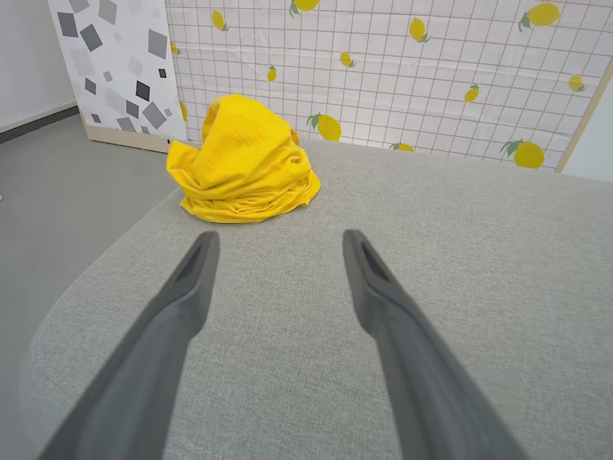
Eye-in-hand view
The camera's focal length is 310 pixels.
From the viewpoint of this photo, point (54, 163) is 1.145m away.
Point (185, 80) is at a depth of 1.026m.
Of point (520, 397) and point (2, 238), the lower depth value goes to point (520, 397).
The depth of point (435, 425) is 0.056m.
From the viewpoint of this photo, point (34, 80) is 1.263m away.
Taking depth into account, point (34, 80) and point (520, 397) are 1.942m apart.
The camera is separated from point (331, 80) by 0.934m.
